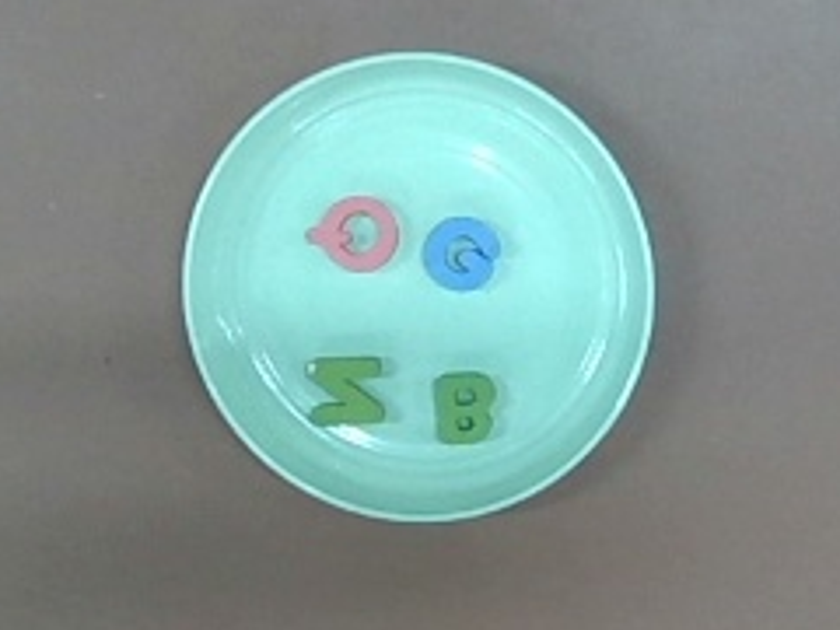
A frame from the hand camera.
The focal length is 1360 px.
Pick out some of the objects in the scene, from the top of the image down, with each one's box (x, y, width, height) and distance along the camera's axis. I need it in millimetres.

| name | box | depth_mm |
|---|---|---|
| mint green plate | [182, 52, 472, 470] | 590 |
| green letter | [308, 357, 77, 70] | 594 |
| green letter | [434, 371, 63, 73] | 594 |

